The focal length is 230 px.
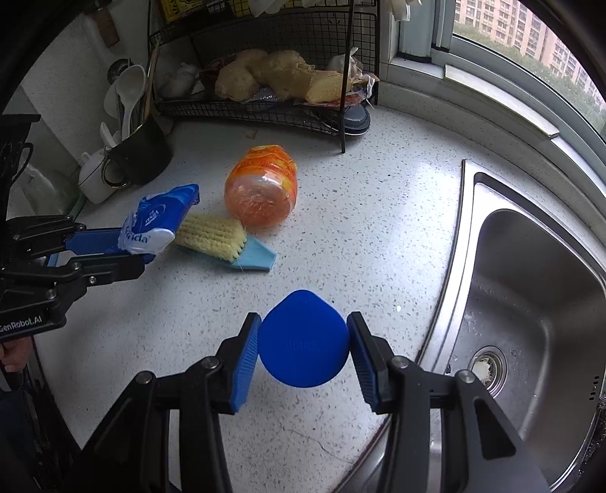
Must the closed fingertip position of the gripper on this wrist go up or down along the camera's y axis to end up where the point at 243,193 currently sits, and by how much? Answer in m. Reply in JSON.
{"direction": "up", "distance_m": 0.086}

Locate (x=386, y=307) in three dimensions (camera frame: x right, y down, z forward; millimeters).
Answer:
(62, 36, 163)

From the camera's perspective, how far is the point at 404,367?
71 millimetres

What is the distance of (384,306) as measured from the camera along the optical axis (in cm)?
16.4

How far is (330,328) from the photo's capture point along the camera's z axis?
0.101 m

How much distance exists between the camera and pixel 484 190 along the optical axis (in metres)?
0.203

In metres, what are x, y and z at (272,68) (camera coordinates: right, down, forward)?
(-0.035, -0.210, 0.189)

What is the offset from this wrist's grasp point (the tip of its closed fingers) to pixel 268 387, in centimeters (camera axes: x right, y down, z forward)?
(-2.7, 5.6, 1.9)

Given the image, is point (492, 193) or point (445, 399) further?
point (492, 193)

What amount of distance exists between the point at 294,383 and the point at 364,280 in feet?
0.340

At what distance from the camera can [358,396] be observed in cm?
13.9

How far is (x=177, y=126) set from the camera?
0.318 meters

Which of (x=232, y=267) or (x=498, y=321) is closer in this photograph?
(x=232, y=267)

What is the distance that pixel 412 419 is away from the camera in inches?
1.89

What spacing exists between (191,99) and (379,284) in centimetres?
35.9

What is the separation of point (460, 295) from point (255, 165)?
19.4 cm

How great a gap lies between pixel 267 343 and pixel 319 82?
9.01 inches

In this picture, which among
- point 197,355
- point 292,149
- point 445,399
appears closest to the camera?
point 445,399

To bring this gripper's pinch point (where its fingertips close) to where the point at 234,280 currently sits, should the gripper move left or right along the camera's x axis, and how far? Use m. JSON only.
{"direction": "left", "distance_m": 0.059}

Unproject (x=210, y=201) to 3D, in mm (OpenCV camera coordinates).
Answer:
(-100, -62, 226)

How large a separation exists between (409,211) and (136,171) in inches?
13.30

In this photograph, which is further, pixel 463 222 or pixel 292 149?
pixel 292 149

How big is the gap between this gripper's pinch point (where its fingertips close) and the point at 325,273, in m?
0.059

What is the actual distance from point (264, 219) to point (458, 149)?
25.8cm

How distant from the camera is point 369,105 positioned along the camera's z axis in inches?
10.75

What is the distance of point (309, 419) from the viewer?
136mm

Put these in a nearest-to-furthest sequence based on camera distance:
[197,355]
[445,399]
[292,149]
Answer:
[445,399], [197,355], [292,149]
